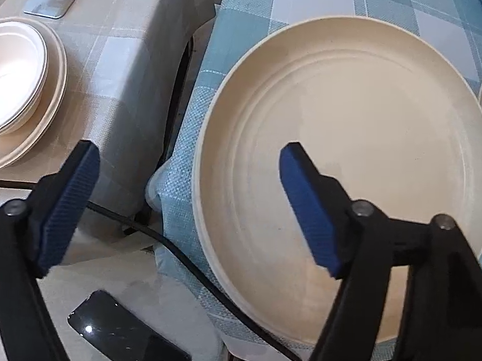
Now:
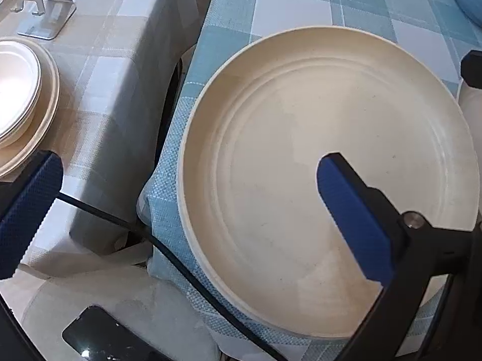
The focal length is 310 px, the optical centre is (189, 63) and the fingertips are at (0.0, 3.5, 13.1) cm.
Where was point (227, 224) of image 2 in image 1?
[240, 212]
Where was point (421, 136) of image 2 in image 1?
[441, 135]
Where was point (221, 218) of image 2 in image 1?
[234, 205]
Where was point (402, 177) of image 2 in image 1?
[420, 175]
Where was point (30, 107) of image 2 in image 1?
[37, 91]
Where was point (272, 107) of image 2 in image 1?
[295, 98]
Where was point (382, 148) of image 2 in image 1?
[401, 144]
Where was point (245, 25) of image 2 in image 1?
[264, 9]
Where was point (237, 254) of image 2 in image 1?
[247, 247]
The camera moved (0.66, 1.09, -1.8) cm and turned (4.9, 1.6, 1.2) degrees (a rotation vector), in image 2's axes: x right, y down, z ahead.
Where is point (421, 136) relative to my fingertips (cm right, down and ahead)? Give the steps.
In image 1: (441, 135)
Lens distortion: too large to triangulate
Estimated depth ≈ 21.1 cm
Right of the camera ≈ 20.6 cm
Down from the camera ≈ 6.5 cm
From the fingertips = (right, down, depth) - fingertips = (20.6, 6.5, 21.1) - (0.0, 3.5, 13.1) = (20.6, 3.0, 8.0) cm
Between the fingers? no
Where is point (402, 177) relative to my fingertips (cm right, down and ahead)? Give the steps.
In image 1: (420, 175)
Lens distortion: too large to triangulate
Estimated depth ≈ 19.4 cm
Right of the camera ≈ 17.3 cm
Down from the camera ≈ 9.3 cm
From the fingertips = (right, down, depth) - fingertips = (17.3, 9.3, 19.4) - (0.0, 3.5, 13.1) = (17.3, 5.8, 6.3) cm
Between the fingers? no
